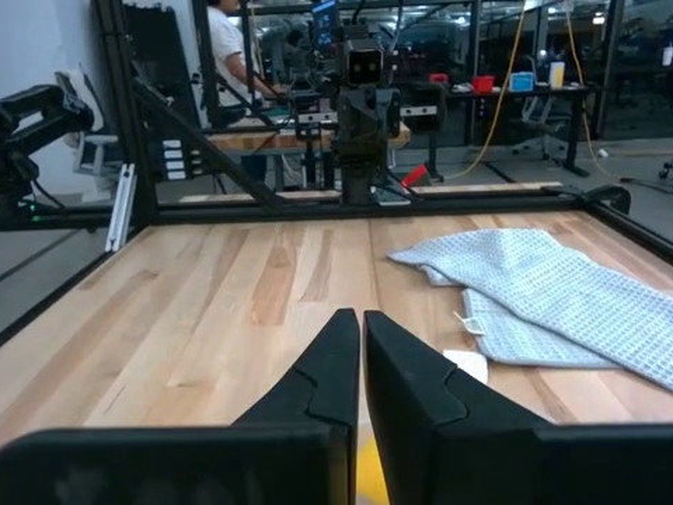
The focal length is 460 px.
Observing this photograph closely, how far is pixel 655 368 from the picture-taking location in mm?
367

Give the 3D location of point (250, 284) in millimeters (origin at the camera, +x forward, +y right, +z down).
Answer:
(552, -105, 38)

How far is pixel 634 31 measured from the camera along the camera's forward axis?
4.096m

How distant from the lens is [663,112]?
4480 mm

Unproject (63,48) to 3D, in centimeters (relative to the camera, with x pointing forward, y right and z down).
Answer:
(328.9, -202.2, -151.3)

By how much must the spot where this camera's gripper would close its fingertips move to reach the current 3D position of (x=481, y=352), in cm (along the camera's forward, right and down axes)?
(29.0, 11.8, 6.9)

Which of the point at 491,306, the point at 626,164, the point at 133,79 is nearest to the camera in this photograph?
the point at 491,306

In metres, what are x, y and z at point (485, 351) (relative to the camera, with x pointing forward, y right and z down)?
(0.397, 0.129, 0.085)

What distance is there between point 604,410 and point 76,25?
162.67 inches

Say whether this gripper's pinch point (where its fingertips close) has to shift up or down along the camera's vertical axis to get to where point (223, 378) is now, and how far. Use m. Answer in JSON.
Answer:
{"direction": "down", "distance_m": 0.088}

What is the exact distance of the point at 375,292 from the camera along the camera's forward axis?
1.704ft

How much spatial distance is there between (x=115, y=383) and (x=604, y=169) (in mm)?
4848

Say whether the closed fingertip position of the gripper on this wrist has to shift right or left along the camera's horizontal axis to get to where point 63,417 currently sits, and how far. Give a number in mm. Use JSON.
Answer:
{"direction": "left", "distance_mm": 218}

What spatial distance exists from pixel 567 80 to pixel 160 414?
478.2 centimetres

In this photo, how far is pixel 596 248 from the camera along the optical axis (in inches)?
23.70

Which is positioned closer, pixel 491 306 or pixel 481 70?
pixel 491 306

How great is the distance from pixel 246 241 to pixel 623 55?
4804mm

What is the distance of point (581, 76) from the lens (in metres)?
4.161

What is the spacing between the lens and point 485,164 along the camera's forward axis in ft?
15.070

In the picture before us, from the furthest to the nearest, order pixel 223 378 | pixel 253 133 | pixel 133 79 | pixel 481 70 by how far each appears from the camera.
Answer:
pixel 481 70 > pixel 253 133 > pixel 133 79 > pixel 223 378

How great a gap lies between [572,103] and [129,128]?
14.720 feet

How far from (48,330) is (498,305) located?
0.466 meters

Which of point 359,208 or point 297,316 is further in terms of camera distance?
point 359,208

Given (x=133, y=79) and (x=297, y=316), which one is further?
(x=133, y=79)

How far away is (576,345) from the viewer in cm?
40.2

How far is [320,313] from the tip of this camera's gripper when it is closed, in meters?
0.374

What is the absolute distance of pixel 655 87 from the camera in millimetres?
4368
